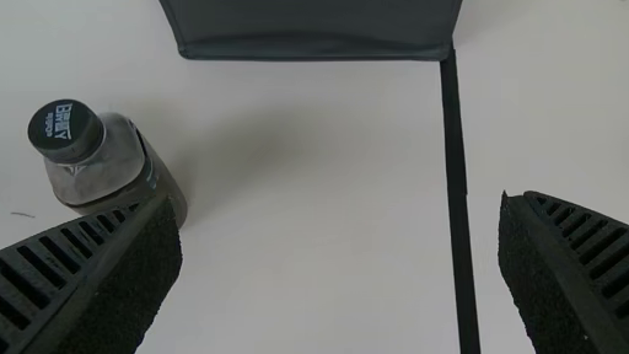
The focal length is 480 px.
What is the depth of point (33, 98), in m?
0.50
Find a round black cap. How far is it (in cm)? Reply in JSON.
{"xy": [65, 130], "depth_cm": 29.9}
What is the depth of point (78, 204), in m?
0.33
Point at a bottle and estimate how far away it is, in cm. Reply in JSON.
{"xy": [103, 165], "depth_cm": 32.5}
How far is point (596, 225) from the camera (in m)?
0.10
